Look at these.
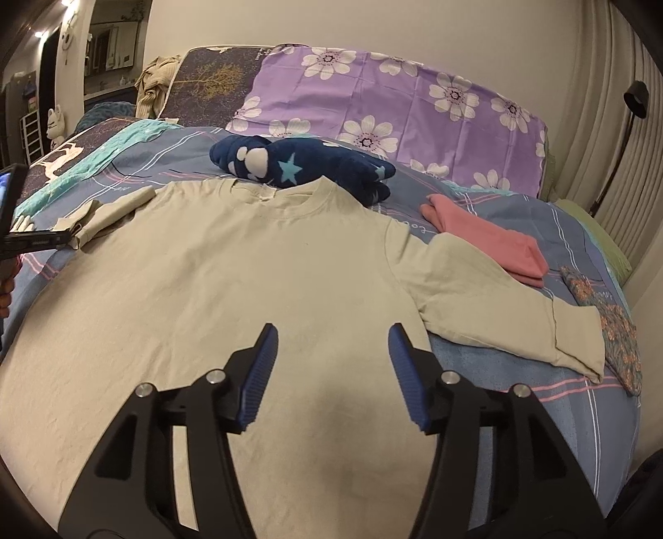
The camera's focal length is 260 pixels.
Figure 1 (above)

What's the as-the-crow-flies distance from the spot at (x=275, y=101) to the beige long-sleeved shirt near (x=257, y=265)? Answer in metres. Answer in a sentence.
A straight line from the spot at (x=275, y=101) to the beige long-sleeved shirt near (x=257, y=265) would be 0.99m long.
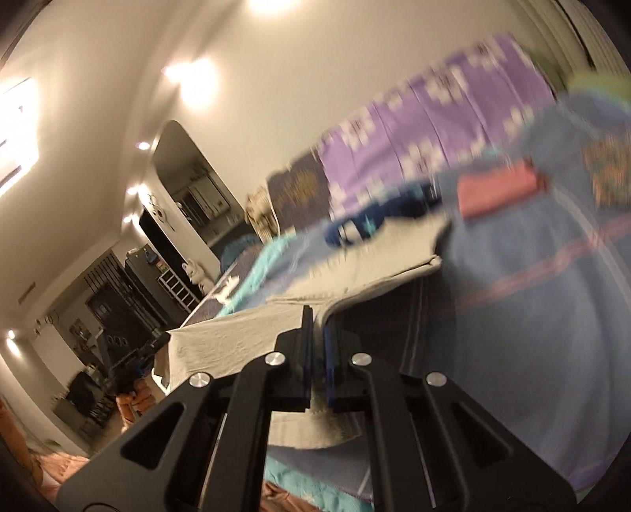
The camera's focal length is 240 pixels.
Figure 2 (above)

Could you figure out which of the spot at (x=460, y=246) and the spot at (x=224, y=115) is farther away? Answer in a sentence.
Comparing the spot at (x=460, y=246) with the spot at (x=224, y=115), the object at greater depth is the spot at (x=224, y=115).
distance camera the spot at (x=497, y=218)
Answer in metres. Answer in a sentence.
In camera coordinates, the spot at (x=497, y=218) has a depth of 0.34m.
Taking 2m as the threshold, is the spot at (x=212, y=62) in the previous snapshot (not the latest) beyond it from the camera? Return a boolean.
false
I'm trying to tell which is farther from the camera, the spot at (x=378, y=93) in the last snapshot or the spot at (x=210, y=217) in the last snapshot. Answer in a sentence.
Between the spot at (x=210, y=217) in the last snapshot and the spot at (x=378, y=93) in the last snapshot, the one that lies farther from the camera is the spot at (x=210, y=217) in the last snapshot.
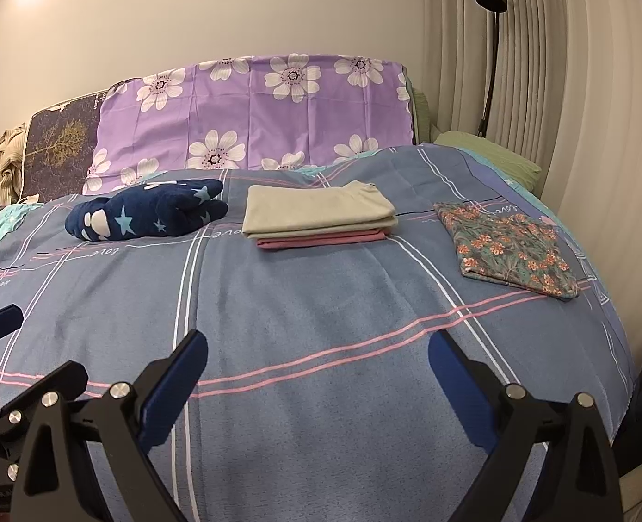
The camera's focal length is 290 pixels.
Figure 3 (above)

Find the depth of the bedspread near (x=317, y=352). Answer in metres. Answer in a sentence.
The bedspread near (x=317, y=352) has a depth from the camera of 0.26m.
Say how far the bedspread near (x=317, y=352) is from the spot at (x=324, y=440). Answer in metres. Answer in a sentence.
A straight line from the bedspread near (x=317, y=352) to the spot at (x=324, y=440) would be 0.09m long.
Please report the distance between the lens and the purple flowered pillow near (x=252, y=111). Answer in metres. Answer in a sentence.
The picture puts the purple flowered pillow near (x=252, y=111) at a depth of 1.00m.
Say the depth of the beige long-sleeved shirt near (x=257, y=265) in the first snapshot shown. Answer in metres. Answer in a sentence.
Looking through the camera, the beige long-sleeved shirt near (x=257, y=265) in the first snapshot shown is about 0.26m away.
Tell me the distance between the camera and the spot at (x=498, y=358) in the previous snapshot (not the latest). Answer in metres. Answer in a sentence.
The range from the camera to the spot at (x=498, y=358) in the previous snapshot (not the latest) is 0.18m.
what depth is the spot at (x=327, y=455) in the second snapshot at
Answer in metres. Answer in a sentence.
The z-distance from the camera to the spot at (x=327, y=455) in the second snapshot is 0.20m.
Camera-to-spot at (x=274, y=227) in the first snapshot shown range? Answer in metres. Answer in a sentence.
The spot at (x=274, y=227) in the first snapshot shown sits 0.32m from the camera.
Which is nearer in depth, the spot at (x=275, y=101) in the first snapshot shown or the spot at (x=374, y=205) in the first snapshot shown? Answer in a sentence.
In the depth comparison of the spot at (x=275, y=101) in the first snapshot shown and the spot at (x=374, y=205) in the first snapshot shown, the closer one is the spot at (x=374, y=205) in the first snapshot shown.
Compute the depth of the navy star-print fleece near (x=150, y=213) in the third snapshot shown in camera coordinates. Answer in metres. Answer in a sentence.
By my estimate, the navy star-print fleece near (x=150, y=213) in the third snapshot shown is 0.42m from the camera.
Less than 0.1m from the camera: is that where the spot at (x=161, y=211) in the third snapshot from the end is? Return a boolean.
false
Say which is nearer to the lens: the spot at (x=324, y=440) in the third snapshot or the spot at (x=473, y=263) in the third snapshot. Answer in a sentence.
Comparing the spot at (x=324, y=440) in the third snapshot with the spot at (x=473, y=263) in the third snapshot, the nearer to the camera is the spot at (x=324, y=440) in the third snapshot.
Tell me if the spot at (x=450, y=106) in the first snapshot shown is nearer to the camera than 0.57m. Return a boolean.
false
